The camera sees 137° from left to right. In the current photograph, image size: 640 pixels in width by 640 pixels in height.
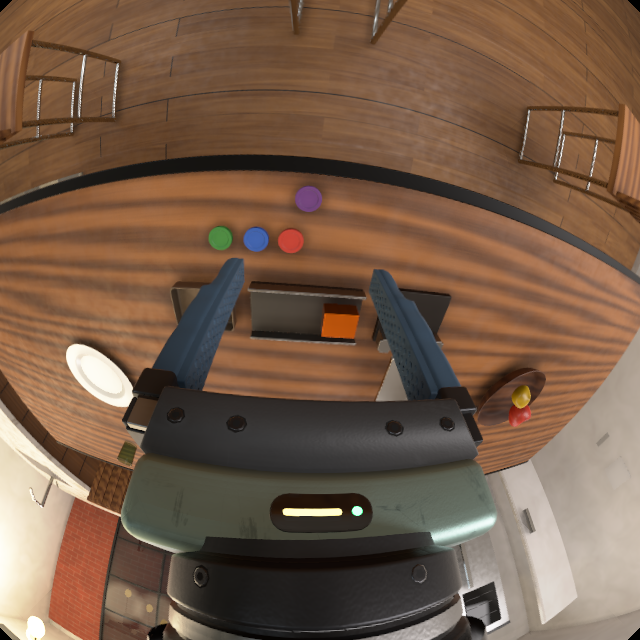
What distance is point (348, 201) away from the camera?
0.384 metres

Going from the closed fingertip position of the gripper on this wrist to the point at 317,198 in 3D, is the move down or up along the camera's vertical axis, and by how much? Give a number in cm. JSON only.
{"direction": "up", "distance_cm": 15.3}

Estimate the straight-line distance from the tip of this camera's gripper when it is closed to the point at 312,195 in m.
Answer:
0.256

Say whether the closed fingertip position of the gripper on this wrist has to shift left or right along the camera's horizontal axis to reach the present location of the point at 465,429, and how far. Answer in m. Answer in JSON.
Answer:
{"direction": "right", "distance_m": 0.045}

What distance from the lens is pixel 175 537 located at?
32 mm

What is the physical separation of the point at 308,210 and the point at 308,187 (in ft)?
0.118

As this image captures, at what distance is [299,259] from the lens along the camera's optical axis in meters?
0.438

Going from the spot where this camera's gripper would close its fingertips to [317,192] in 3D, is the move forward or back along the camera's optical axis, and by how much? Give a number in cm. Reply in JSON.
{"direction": "forward", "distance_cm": 19.8}

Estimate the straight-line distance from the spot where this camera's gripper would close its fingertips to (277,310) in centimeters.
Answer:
32.1

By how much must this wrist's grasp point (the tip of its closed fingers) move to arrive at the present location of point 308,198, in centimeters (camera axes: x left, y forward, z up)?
(1.0, 20.5, 15.2)

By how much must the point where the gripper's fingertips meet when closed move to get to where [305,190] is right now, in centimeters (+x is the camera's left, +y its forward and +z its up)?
(1.4, 19.7, 16.2)

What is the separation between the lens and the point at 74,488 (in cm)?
151.4

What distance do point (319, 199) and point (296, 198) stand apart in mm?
34

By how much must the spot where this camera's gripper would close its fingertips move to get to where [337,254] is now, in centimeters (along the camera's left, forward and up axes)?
(-3.6, 27.0, 8.0)

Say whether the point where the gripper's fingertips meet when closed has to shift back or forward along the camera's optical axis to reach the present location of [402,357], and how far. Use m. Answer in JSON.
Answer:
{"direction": "back", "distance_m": 0.055}

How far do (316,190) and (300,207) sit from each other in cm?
3.5

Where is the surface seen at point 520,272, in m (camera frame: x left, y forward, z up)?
(-0.433, 0.459, 0.103)

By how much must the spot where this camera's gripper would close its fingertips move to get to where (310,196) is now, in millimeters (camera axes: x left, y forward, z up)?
(7, 203, 155)

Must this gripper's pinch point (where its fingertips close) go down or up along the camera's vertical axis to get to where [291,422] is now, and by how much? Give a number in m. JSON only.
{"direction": "down", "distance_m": 0.052}

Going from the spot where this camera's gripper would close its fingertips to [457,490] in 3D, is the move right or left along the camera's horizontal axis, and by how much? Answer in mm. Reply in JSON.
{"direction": "right", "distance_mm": 37}
